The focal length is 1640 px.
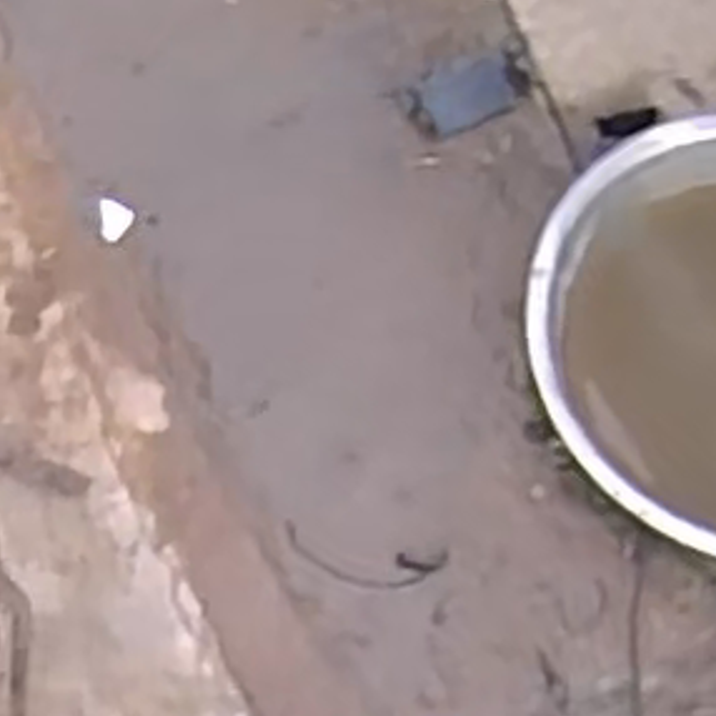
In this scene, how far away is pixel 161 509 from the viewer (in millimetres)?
1295

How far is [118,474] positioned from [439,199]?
0.36 m

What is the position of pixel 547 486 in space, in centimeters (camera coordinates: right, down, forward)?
(15.0, 10.2, 130.2)

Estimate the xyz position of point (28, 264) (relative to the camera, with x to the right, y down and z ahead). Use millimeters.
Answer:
(-271, -78, 1373)

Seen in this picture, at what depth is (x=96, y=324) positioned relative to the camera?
4.469 ft

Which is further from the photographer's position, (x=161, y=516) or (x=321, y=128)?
(x=321, y=128)

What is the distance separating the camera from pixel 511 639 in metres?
1.26

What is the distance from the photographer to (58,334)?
53.15 inches

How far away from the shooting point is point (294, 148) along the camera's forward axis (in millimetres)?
1421

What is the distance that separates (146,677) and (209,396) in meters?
0.23

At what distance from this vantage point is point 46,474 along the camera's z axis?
50.21 inches

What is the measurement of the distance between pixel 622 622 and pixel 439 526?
0.16 metres

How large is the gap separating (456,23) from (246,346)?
35.4 cm

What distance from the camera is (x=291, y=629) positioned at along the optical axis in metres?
1.27

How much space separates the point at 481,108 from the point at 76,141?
0.35 meters

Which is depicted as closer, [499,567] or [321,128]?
[499,567]

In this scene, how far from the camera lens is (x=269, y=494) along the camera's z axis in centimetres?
130.9

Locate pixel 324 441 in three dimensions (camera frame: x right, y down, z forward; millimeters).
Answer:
(-27, 67, 1323)

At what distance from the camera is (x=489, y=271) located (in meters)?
1.38

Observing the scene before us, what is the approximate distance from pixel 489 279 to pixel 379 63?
8.87 inches

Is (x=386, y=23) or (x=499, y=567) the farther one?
(x=386, y=23)
